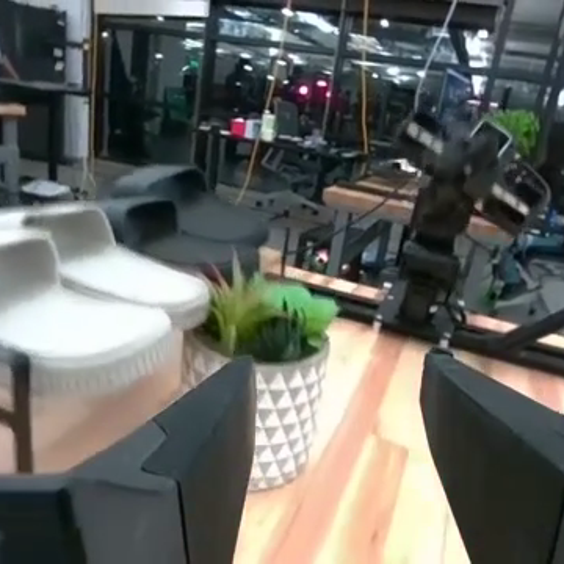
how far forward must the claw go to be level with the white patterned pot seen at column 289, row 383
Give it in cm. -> Around 26.9 cm to go.
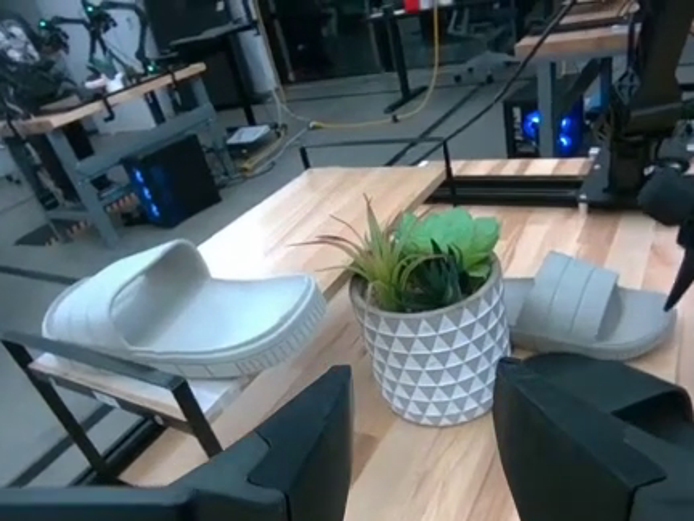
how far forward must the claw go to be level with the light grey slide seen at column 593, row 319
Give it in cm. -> Around 34.9 cm to go.
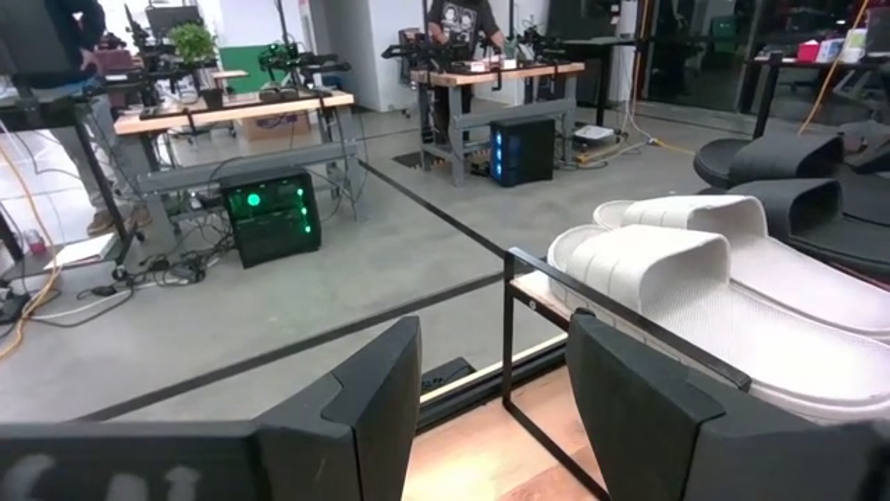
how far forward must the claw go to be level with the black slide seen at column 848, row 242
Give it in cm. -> Around 25.2 cm to go.
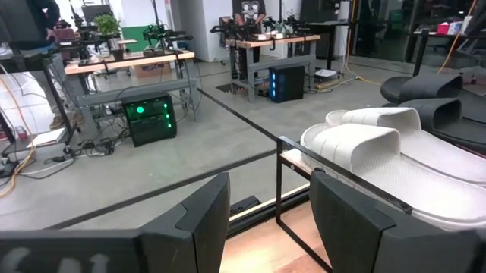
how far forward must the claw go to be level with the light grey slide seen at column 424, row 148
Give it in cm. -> Around 22.4 cm to go.
